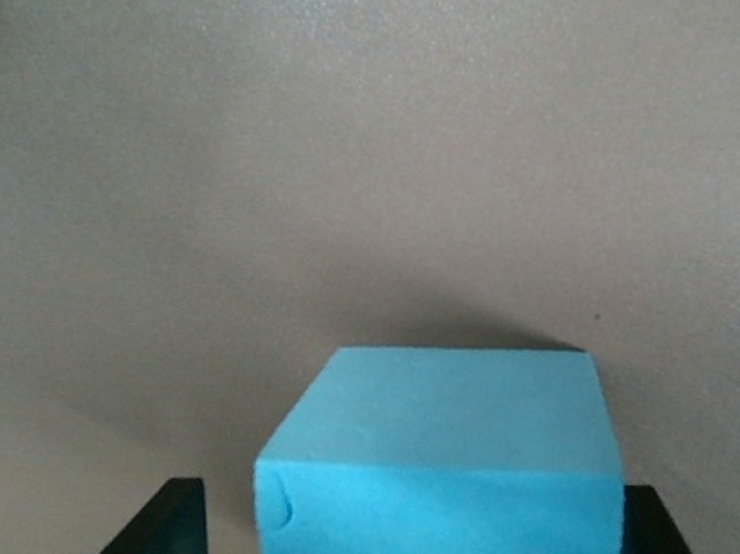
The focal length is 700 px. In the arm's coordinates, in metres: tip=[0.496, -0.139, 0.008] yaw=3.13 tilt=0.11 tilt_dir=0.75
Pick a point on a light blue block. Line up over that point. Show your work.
Light blue block: at (441, 486)
Where the gripper would land: (413, 519)
Error right in the picture ≈ 0.012 m
Error up in the picture ≈ 0.032 m
Picture right, in the arm's axes = (cos(yaw), sin(yaw)) = (cos(3.13), sin(3.13)) = (-1.000, 0.012)
Picture up, in the arm's axes = (-sin(yaw), cos(yaw)) = (-0.012, -1.000)
Move = error right · picture right + error up · picture up = 0.012 · (-1.000, 0.012) + 0.032 · (-0.012, -1.000) = (-0.012, -0.032) m
Target = tip + move = (0.496, -0.139) + (-0.012, -0.032) = (0.484, -0.171) m
Length of the move = √((-0.012)² + (-0.032)²) = 0.034 m
Lined up before the move (within 0.02 m)? 0.034 ≥ 0.02, so no
